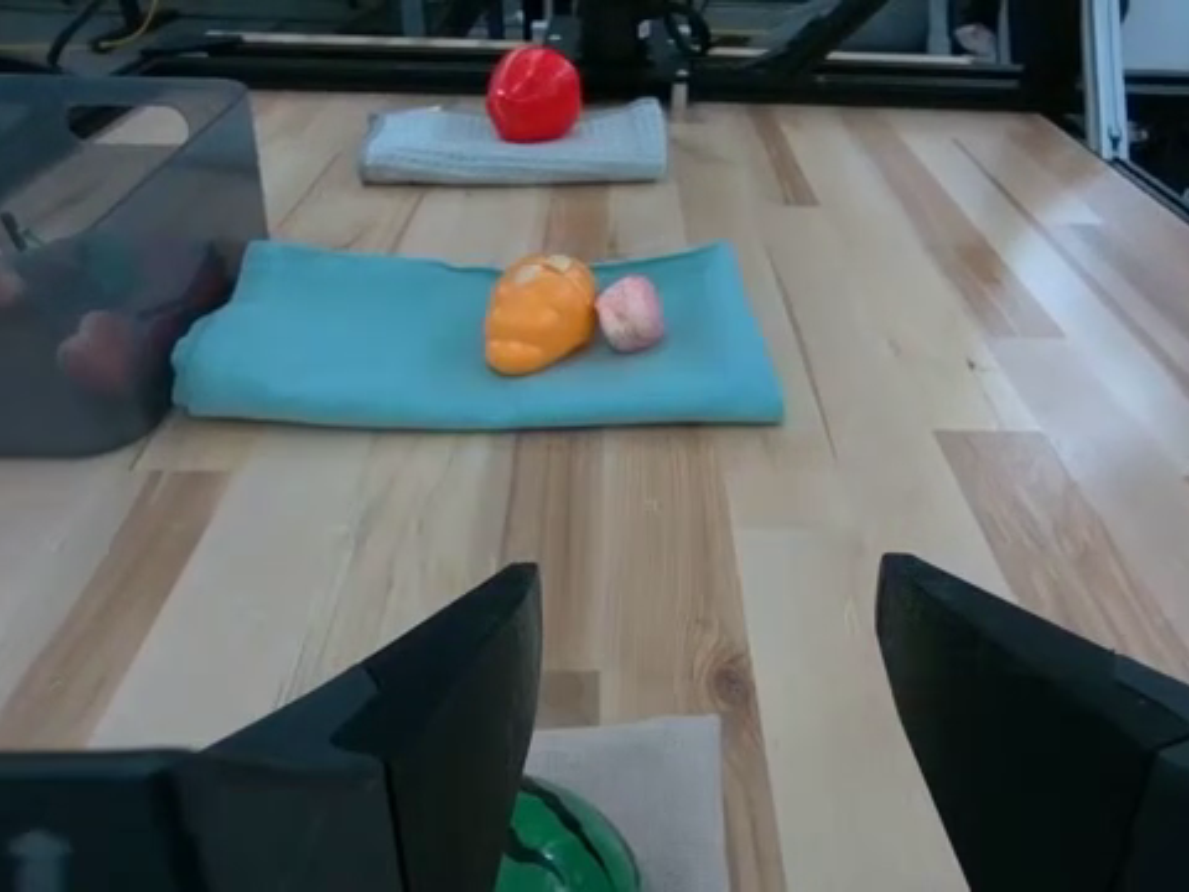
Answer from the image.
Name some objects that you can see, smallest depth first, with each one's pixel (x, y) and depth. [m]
1. white cloth: [657, 781]; 0.179 m
2. pink toy: [100, 355]; 0.281 m
3. orange toy: [541, 308]; 0.323 m
4. teal towel: [305, 335]; 0.329 m
5. pink toy: [630, 315]; 0.331 m
6. red toy: [533, 92]; 0.500 m
7. white cloth: [627, 142]; 0.527 m

